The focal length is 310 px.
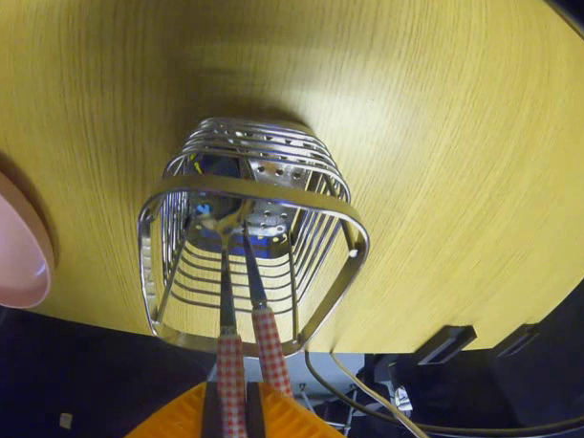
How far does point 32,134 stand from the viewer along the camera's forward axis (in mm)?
153

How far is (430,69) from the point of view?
14.6cm

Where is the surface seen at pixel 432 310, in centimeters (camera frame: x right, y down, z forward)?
(15.0, 10.0, 29.1)

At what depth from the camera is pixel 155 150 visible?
0.174 meters

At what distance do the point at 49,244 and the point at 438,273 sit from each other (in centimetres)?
33.3

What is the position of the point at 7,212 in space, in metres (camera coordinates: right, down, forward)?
(-0.234, -0.018, 0.183)

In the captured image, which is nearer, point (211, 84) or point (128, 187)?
point (211, 84)

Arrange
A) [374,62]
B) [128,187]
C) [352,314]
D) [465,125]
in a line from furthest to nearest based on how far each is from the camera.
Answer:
1. [352,314]
2. [128,187]
3. [465,125]
4. [374,62]

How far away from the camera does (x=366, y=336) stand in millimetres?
316

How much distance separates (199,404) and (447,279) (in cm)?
24.3

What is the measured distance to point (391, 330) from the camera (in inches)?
12.25

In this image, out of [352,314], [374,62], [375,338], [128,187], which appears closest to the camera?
[374,62]

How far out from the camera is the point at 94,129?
160mm

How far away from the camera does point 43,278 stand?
21.6 cm

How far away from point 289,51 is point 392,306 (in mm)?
257

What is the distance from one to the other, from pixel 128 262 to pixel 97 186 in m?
0.084

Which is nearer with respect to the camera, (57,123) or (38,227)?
(57,123)

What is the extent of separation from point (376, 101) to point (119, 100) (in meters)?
0.144

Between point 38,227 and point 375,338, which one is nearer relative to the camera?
point 38,227

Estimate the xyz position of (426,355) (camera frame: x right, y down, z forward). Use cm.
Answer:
(17.9, 18.5, 33.5)

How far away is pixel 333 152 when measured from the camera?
0.182 metres

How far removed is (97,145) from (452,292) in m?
0.327

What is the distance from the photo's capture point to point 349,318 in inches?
11.50
